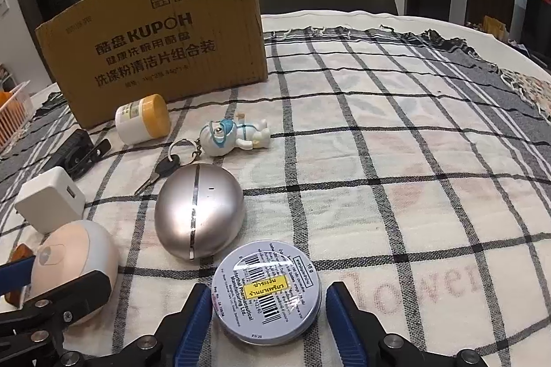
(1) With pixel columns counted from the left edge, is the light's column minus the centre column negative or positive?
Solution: negative
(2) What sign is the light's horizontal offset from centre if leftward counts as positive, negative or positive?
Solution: positive
